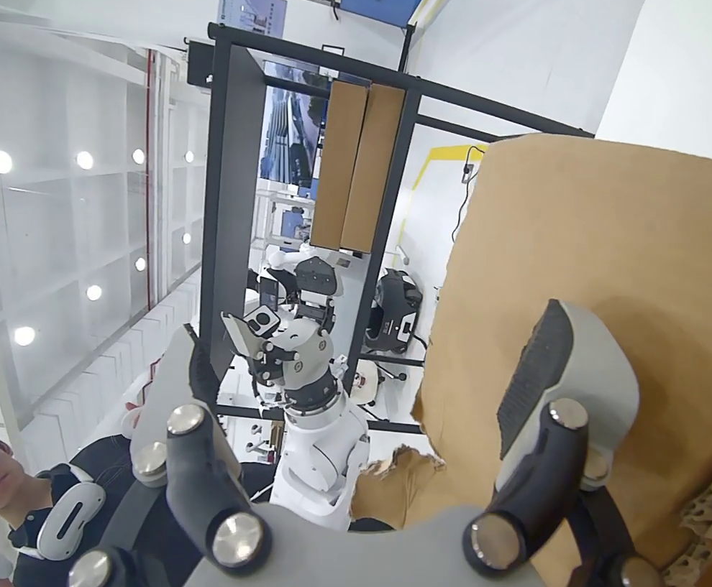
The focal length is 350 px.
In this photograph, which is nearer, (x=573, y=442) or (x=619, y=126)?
(x=573, y=442)

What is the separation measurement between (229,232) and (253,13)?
9.999 ft

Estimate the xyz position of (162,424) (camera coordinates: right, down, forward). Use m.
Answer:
(-0.046, 0.031, 0.087)

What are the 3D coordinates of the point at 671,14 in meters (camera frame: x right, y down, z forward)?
(0.282, -0.252, 0.261)

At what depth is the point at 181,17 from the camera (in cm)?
282.2

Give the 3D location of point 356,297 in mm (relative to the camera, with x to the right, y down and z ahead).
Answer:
(1, 13, 709)

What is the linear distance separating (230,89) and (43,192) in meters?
4.57

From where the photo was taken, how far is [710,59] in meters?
0.23

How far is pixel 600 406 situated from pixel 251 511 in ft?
0.24

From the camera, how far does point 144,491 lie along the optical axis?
0.08m

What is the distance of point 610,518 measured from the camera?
7.0 centimetres

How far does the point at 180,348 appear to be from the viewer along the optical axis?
0.11 m

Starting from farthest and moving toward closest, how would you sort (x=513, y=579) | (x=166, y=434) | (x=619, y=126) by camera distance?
(x=619, y=126), (x=166, y=434), (x=513, y=579)

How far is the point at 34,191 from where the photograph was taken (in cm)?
372.3

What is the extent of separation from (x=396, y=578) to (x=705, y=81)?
1.257 ft

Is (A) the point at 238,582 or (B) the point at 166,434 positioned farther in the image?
(B) the point at 166,434

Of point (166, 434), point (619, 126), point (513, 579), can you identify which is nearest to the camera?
point (513, 579)

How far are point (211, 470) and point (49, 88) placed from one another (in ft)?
16.96

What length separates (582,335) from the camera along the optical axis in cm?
7.8

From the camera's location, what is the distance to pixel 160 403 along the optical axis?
91 millimetres

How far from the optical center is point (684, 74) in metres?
0.25
